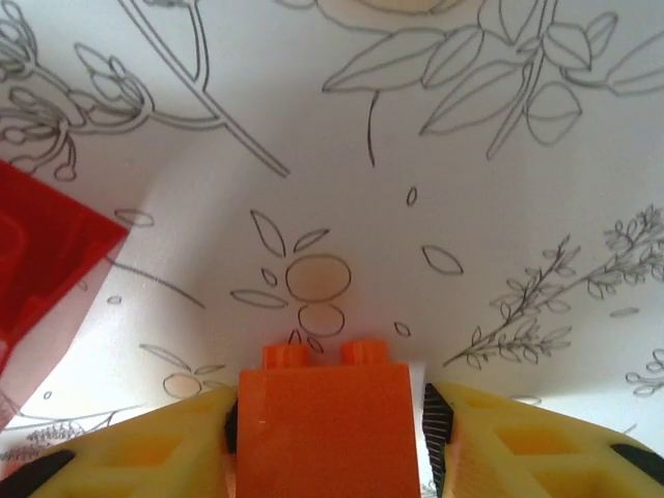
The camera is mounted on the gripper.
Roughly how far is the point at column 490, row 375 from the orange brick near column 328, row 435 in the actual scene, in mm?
Looks like 42 mm.
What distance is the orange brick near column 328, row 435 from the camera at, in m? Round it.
0.07 m or so.
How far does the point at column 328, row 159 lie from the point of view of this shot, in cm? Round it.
I'd estimate 7 cm.
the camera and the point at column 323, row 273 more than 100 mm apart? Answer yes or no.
No
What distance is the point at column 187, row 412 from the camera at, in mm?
That's 75 mm.
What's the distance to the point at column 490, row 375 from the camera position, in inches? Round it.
Depth: 4 in.
